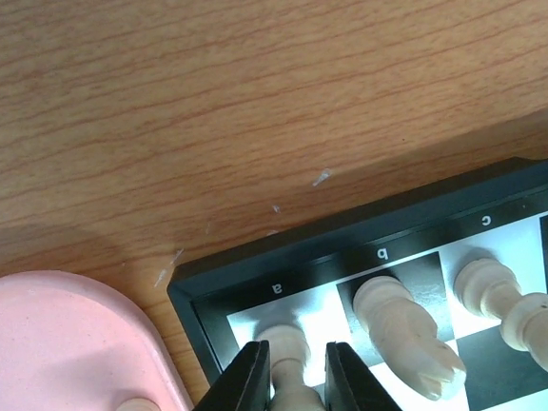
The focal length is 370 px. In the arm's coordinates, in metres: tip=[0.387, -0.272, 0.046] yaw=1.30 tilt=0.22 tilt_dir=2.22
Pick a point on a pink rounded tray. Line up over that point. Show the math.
Pink rounded tray: pixel (78, 351)
Going straight down, the gripper lands at: (298, 364)
Gap right in the picture ≈ -0.068 m
Gap up in the picture ≈ -0.010 m, ignoring height (the point only appears above the landing spot because of the viewpoint)
Picture right, in the arm's axes = (cos(yaw), sin(yaw)) = (cos(1.30), sin(1.30)) = (0.267, 0.964)
Picture up, in the arm's axes = (-sin(yaw), cos(yaw)) = (-0.964, 0.267)
Move = gap right · picture right + gap up · picture up = -0.068 · (0.267, 0.964) + (-0.010) · (-0.964, 0.267) = (-0.009, -0.068) m
Target = tip + move = (0.387, -0.272) + (-0.009, -0.068) = (0.378, -0.340) m
Distance to move = √((-0.009)² + (-0.068)²) = 0.069 m
Lined up to begin with (within 0.02 m)? 0.069 ≥ 0.02, so no
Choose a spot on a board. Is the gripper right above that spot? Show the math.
Board: pixel (507, 211)
Going straight down, the gripper lands at: (298, 364)
Gap right in the picture ≈ 0.063 m
Gap up in the picture ≈ 0.035 m
Picture right, in the arm's axes = (cos(yaw), sin(yaw)) = (cos(1.30), sin(1.30)) = (0.267, 0.964)
Picture up, in the arm's axes = (-sin(yaw), cos(yaw)) = (-0.964, 0.267)
Move = gap right · picture right + gap up · picture up = 0.063 · (0.267, 0.964) + 0.035 · (-0.964, 0.267) = (-0.017, 0.070) m
Target = tip + move = (0.387, -0.272) + (-0.017, 0.070) = (0.370, -0.202) m
Distance to move = √((-0.017)² + 0.070²) = 0.072 m
Lined up (within 0.02 m)? 0.072 ≥ 0.02, so no
